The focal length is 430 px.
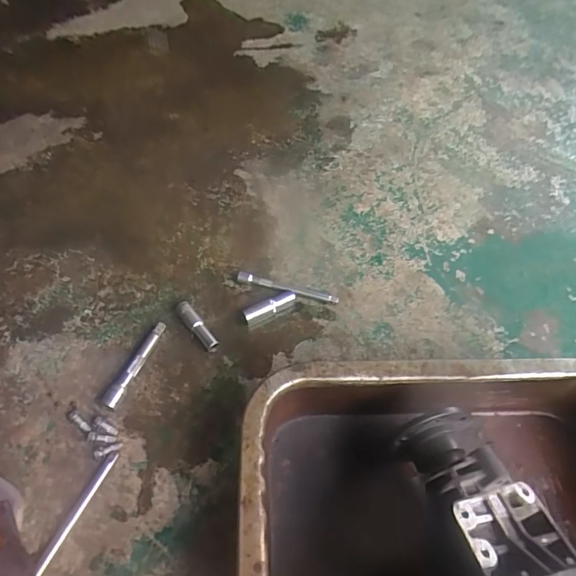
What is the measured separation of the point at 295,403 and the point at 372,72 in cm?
80.6

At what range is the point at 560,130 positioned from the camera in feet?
2.98

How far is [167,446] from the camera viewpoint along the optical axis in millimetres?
503

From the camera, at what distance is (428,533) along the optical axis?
1.251ft

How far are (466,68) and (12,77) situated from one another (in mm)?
1021

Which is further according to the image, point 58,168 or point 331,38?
point 331,38

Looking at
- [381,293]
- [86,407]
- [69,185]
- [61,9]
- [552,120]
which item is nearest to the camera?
[86,407]

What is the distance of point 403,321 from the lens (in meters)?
0.62

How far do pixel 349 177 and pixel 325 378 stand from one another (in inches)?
17.74

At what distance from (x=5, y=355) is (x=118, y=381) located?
16.2 centimetres

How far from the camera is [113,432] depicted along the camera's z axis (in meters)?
0.50

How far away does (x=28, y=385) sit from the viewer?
20.90 inches

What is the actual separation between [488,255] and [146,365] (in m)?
0.55

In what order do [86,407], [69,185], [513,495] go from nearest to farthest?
[513,495] → [86,407] → [69,185]

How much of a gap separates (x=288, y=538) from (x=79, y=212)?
1.940 feet

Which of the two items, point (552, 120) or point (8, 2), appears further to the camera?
point (8, 2)

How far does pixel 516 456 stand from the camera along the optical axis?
0.51 meters

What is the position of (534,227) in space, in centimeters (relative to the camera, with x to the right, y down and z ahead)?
(42.5, -10.4, 74.1)

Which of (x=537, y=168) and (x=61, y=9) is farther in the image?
(x=61, y=9)

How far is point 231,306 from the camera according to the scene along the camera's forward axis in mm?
613

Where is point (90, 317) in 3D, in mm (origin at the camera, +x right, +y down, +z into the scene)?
(-277, 41, 604)

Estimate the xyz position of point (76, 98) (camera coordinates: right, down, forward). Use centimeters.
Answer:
(-43.3, -38.7, 88.0)

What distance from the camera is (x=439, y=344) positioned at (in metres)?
0.60
